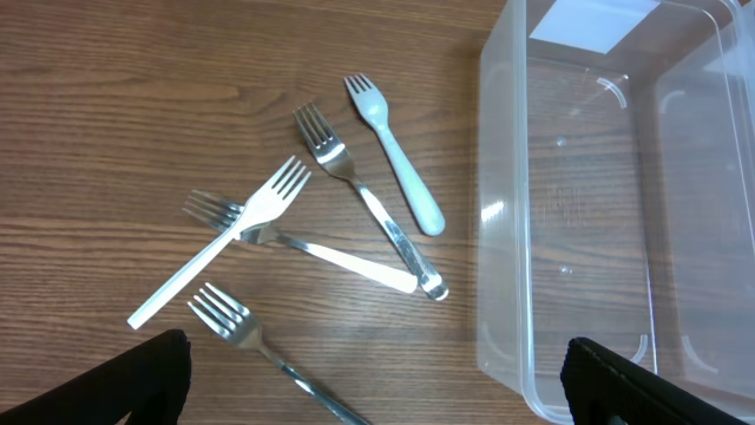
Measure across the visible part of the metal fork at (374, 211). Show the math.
Physical size: about 19.9 cm
Endpoints: (298, 109), (440, 299)
Size in pixels = sqrt((440 - 298)^2 + (299 - 109)^2) = 237 px
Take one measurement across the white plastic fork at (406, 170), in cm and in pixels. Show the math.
Physical size: about 15.7 cm
Endpoints: (356, 75), (440, 233)
Size in pixels = sqrt((440 - 356)^2 + (233 - 75)^2) = 179 px
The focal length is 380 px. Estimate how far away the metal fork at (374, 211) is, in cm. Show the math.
Distance from the camera = focal length * physical size / size in pixels = 380 * 19.9 / 237 = 31.9 cm
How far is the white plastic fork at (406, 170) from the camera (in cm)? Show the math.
Distance from the camera = focal length * physical size / size in pixels = 380 * 15.7 / 179 = 33.3 cm
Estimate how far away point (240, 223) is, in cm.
29.7
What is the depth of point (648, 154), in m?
0.37
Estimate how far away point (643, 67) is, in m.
0.38
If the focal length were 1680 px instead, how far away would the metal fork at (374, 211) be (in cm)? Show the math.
Distance from the camera = focal length * physical size / size in pixels = 1680 * 19.9 / 237 = 141.1 cm
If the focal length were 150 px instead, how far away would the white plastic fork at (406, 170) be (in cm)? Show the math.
Distance from the camera = focal length * physical size / size in pixels = 150 * 15.7 / 179 = 13.2 cm
